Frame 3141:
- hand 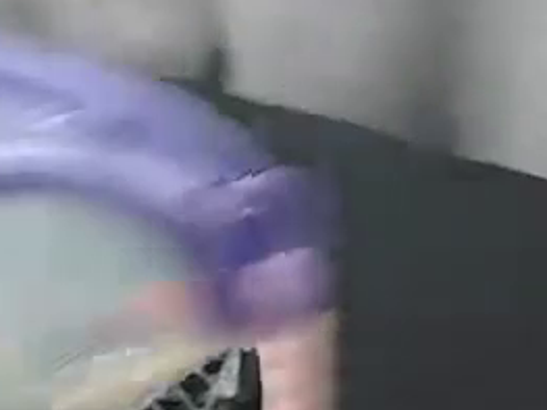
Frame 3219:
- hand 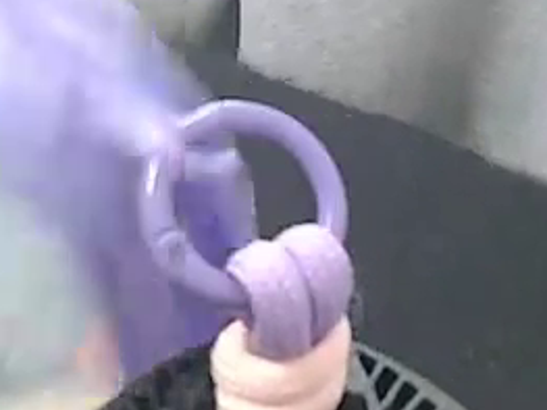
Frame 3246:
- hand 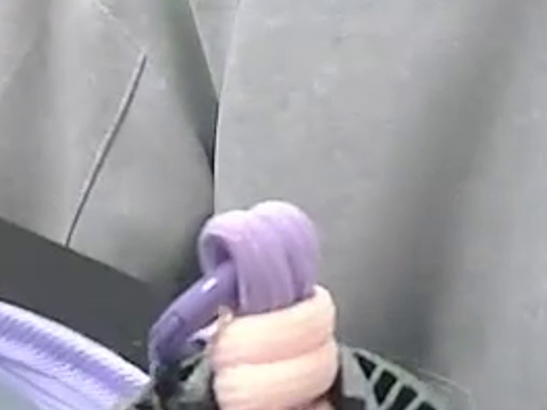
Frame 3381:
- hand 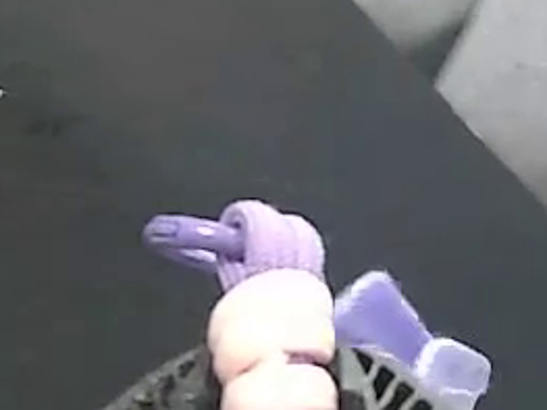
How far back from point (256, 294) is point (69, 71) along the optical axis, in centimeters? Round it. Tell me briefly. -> 33 cm behind.
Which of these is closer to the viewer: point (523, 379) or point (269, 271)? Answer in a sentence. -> Point (269, 271) sits closer.
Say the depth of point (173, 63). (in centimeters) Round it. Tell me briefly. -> Depth: 49 cm.
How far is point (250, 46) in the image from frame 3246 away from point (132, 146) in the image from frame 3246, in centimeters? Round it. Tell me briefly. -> Looks like 11 cm.
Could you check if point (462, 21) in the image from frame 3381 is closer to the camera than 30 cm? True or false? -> false
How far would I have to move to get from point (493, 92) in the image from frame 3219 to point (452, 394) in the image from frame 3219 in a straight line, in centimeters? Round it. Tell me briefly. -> Close to 24 cm.
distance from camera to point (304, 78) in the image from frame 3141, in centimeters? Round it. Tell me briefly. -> Somewhere near 58 cm.
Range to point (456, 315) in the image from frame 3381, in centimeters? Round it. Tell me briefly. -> Roughly 45 cm.
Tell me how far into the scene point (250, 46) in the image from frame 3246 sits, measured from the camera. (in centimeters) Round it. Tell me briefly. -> Around 56 cm.
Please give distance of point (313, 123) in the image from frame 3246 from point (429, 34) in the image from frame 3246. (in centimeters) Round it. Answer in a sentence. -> They're about 9 cm apart.
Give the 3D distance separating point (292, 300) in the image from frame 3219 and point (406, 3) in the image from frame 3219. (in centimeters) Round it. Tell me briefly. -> Approximately 42 cm.
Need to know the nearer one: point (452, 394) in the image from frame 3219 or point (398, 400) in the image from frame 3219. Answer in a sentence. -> Point (398, 400) in the image from frame 3219 is nearer.
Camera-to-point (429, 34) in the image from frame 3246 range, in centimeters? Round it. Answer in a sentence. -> It's 51 cm away.
